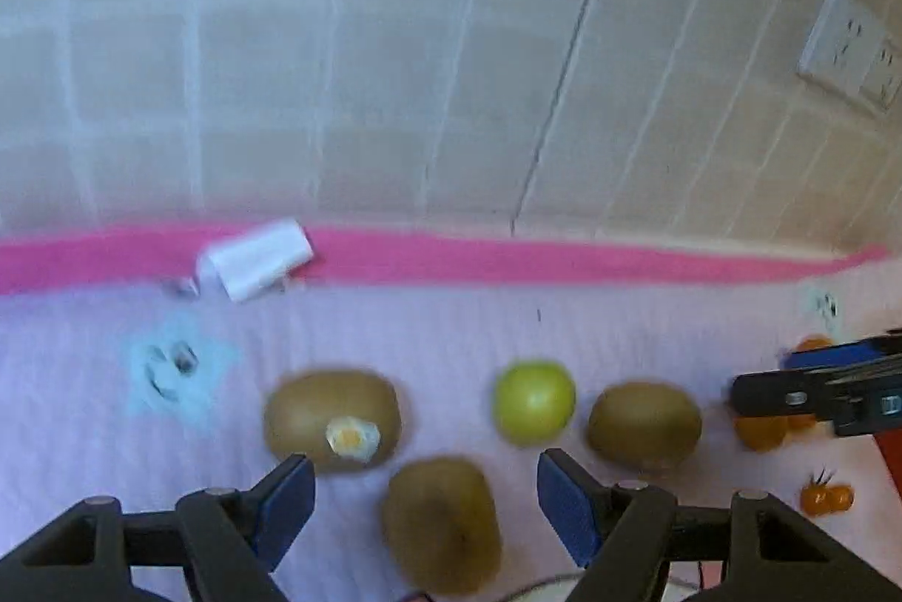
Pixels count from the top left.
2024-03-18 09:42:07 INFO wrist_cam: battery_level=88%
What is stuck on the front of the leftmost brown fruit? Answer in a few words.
A small pale sticker
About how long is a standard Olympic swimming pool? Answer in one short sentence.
An Olympic swimming pool is 50 metres long.
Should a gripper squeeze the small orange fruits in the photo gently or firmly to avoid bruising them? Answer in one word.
Gently
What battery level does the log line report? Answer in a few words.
88%
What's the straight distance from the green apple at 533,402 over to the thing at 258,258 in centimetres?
roughly 18.0cm
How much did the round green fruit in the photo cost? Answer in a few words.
Can't tell from the photo
